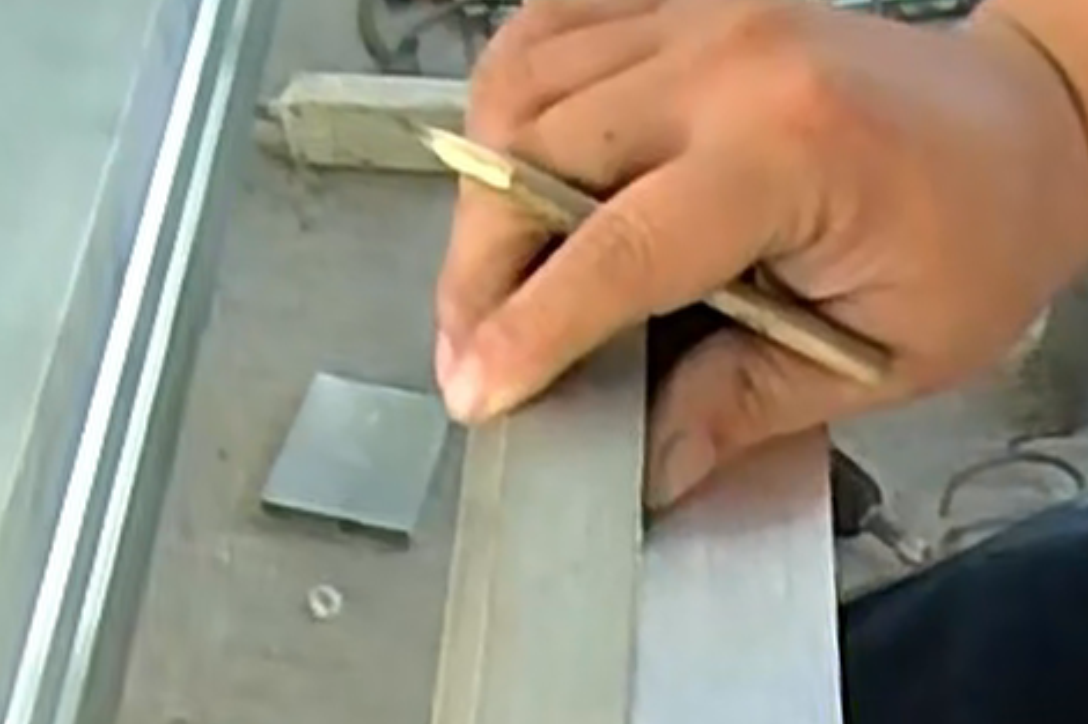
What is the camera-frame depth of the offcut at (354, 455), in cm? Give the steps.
Edges: (286, 436), (436, 469)
Actual span parallel to the image plane ≈ 8.2 cm
Span in pixels = √((436 − 286)² + (469 − 436)²) = 154 px
Focal length ≈ 1850 px
Depth = focal length × actual span ÷ span in pixels = 1850 × 8.2 ÷ 154 = 98.5 cm
